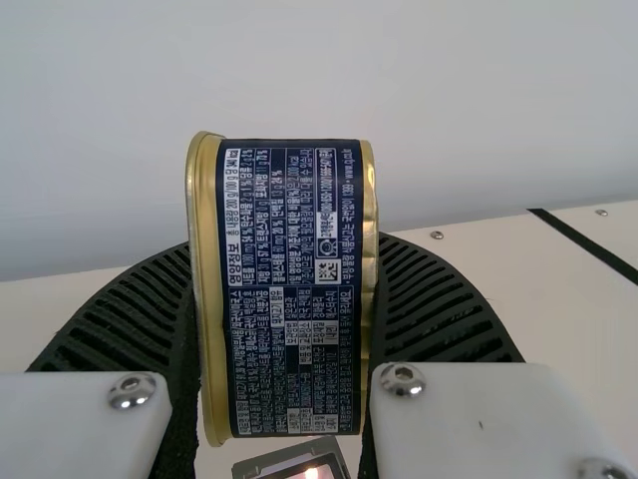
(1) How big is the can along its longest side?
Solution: About 8.0cm
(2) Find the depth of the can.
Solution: About 9.7cm
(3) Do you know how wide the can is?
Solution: About 4.6cm
